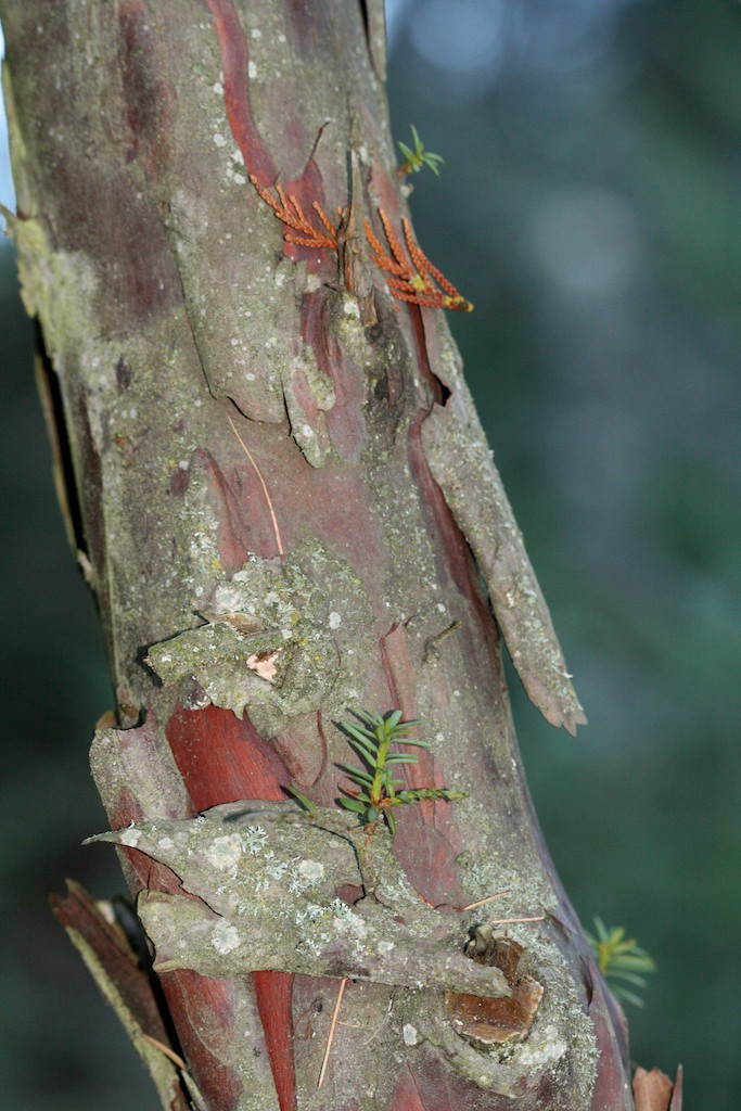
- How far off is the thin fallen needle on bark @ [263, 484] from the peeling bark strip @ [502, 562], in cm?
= 7.4
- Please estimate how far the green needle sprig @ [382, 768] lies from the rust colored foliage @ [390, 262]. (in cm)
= 14.8
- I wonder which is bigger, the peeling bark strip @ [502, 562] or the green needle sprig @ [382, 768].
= peeling bark strip
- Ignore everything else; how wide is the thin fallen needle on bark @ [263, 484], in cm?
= 0.1
